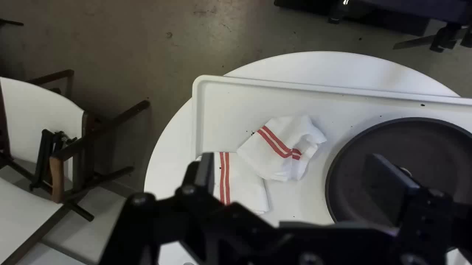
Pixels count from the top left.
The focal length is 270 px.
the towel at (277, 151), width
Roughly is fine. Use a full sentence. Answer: Edge to edge, the towel at (277, 151) spans 17 centimeters.
